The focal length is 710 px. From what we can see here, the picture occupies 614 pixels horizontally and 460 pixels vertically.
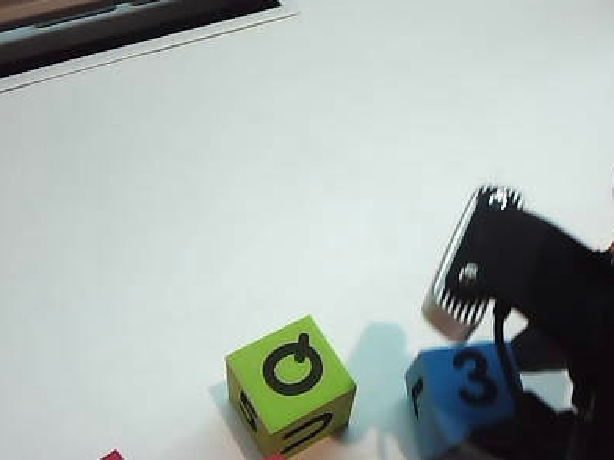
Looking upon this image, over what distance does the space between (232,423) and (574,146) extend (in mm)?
346

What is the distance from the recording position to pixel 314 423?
1.227ft

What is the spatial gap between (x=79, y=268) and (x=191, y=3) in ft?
0.939

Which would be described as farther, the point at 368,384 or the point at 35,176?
the point at 35,176

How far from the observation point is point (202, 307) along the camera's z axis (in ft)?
1.481

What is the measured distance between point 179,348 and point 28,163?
0.186 metres

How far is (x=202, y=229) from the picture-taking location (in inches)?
19.22

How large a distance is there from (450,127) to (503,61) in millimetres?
103

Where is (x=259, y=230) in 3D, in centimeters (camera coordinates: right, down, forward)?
(-3.3, 0.1, 49.0)

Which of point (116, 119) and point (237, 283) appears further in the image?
point (116, 119)

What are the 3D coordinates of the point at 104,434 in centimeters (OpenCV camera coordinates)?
(-11.1, 11.2, 40.0)

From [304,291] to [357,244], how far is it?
0.176ft

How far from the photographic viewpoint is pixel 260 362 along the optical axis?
37.4cm

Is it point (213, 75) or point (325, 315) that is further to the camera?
point (213, 75)

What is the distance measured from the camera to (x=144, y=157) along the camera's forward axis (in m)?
0.526

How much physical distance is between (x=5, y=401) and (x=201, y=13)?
36.8 cm

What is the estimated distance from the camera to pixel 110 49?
59.7cm

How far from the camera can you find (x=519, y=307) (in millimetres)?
273

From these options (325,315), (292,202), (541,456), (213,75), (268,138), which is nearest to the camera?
(541,456)

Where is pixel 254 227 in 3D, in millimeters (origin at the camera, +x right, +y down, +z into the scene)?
(-36, -2, 491)

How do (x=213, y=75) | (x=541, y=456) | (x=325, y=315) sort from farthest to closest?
1. (x=213, y=75)
2. (x=325, y=315)
3. (x=541, y=456)

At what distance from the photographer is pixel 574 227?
50.5 centimetres

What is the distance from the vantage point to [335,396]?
0.364 metres
